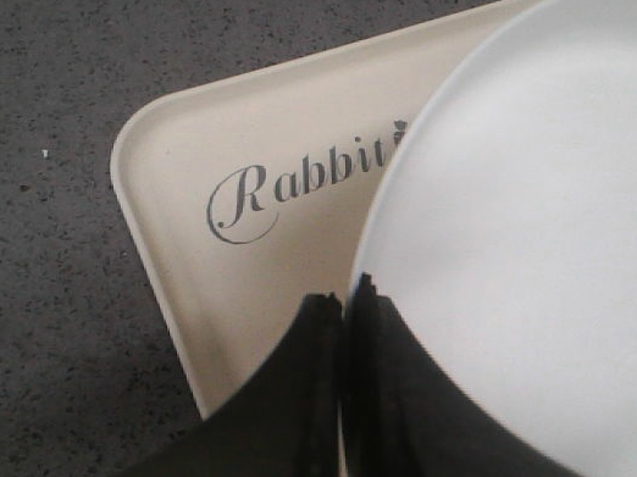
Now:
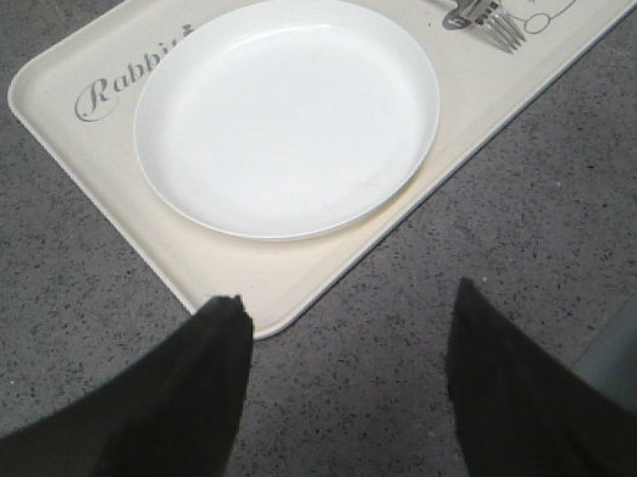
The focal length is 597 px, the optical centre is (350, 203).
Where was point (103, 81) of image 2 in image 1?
[260, 171]
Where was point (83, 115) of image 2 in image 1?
[218, 224]
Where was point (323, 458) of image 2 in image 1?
out of view
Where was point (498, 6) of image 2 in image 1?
out of view
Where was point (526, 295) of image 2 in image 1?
out of view
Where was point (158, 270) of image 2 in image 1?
out of view
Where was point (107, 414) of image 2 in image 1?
on the gripper
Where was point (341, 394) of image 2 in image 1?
out of view
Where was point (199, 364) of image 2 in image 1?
on the gripper
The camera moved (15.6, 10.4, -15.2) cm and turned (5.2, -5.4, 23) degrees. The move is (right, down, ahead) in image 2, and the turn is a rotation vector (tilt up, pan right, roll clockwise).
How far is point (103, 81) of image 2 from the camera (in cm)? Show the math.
Same point in image 1: (260, 171)
Lens distortion: small
Corrected for the turn = (260, 171) rotated by (-5.2, 5.4, -23) degrees = (321, 250)
Disparity in x = 321 - 103 = 218 px
Pixels from centre = 321 - 350 = -29 px
Depth = (focal length * move right - pixels from centre * move ahead) / disparity = (597 * 15.6 - (-29) * (-15.2)) / 218 = (9313.2 - 440.8) / 218 = 8872.4 / 218 = 40.7 cm
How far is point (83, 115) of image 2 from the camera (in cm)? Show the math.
Same point in image 1: (218, 224)
Lens distortion: small
Corrected for the turn = (218, 224) rotated by (-5.2, 5.4, -23) degrees = (303, 315)
Disparity in x = 303 - 83 = 220 px
Pixels from centre = 303 - 350 = -47 px
Depth = (focal length * move right - pixels from centre * move ahead) / disparity = (597 * 15.6 - (-47) * (-15.2)) / 220 = (9313.2 - 714.4) / 220 = 8598.8 / 220 = 39.1 cm
